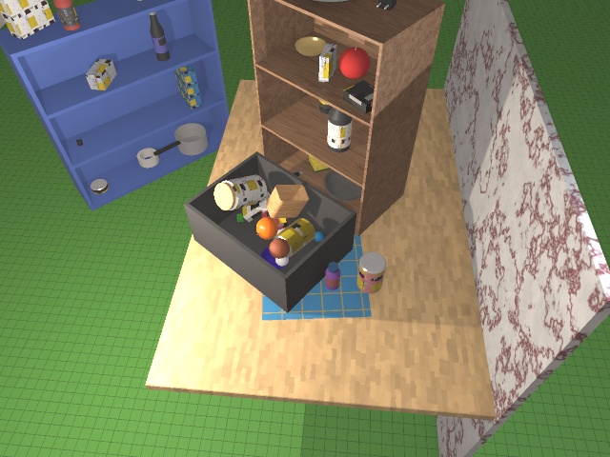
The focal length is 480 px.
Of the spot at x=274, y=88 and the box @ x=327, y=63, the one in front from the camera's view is the box @ x=327, y=63.
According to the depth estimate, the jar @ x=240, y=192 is 4.5 ft from the camera.
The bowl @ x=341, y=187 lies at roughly 5.4 ft from the camera.
